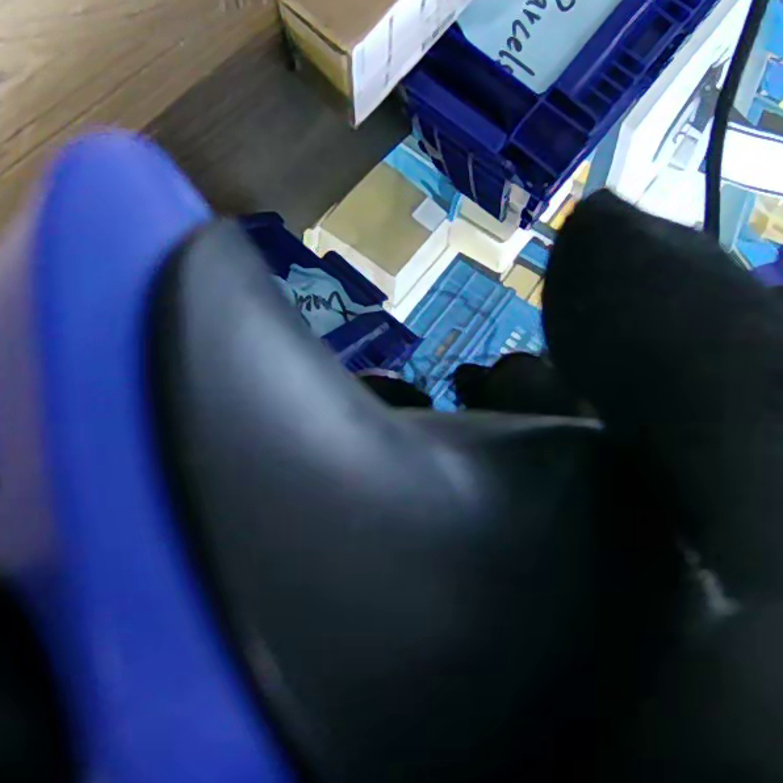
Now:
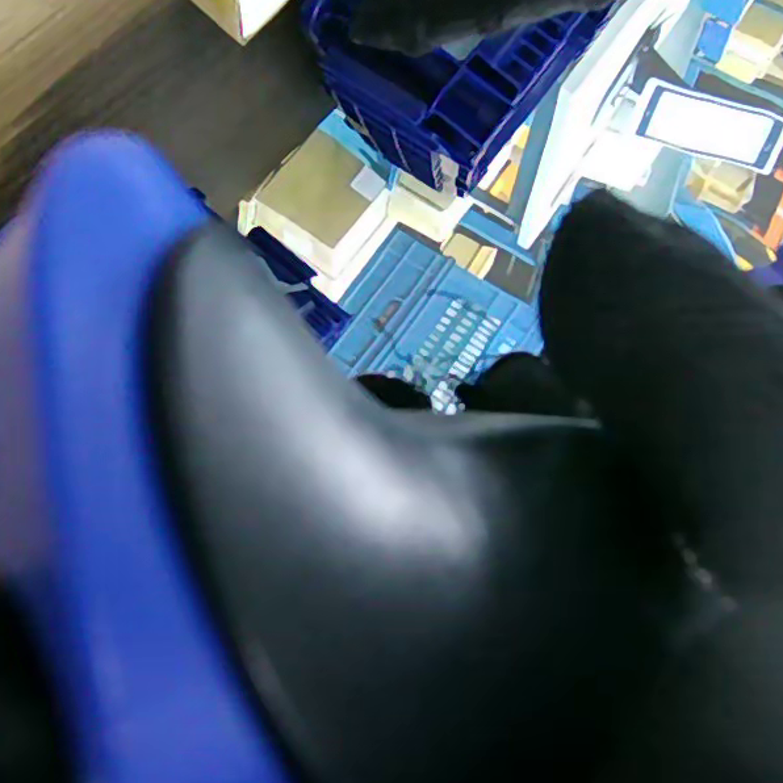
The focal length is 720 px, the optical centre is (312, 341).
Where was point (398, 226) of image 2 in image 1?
[459, 256]
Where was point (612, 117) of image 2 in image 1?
[674, 154]
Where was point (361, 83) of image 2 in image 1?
[444, 108]
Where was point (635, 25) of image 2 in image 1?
[698, 62]
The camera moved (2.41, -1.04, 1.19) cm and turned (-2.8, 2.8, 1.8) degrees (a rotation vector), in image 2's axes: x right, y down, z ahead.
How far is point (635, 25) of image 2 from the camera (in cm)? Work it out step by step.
In image 1: (698, 62)
Lens distortion: small
With the camera's turn undone = (698, 62) rotated by (2.8, -2.8, -1.8) degrees = (652, 17)
Disparity in x = 652 − 635 = 17 px
Pixels from centre = 652 − 312 = 340 px
Depth = (focal length × move right − pixels from centre × move ahead) / disparity = (720 × 2.41 − 340 × 1.19) / 17 = (1735.2 − 404.6) / 17 = 1330.6 / 17 = 78.3 cm
